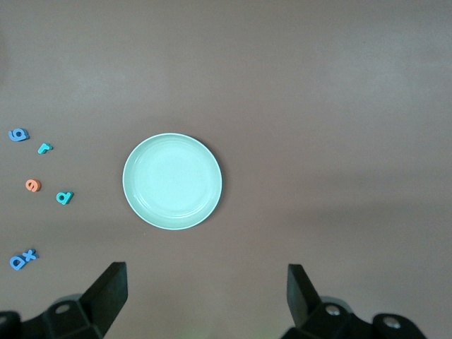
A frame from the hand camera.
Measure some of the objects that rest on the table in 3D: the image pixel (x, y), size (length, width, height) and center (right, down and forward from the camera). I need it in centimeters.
- turquoise plate: [173, 181], [19.4, 19.3, 2.0], [-10.8, 2.6, 56.1] cm

